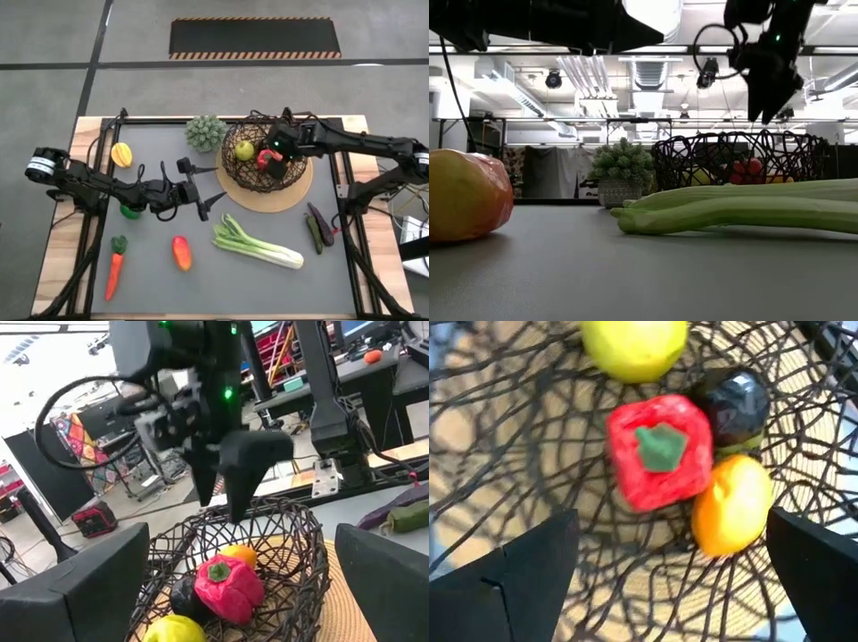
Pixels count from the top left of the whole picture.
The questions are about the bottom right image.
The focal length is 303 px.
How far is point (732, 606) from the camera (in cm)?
23.3
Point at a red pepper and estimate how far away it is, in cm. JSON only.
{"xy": [661, 451], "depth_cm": 16.5}
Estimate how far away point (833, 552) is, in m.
0.075
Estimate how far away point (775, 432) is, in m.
0.255
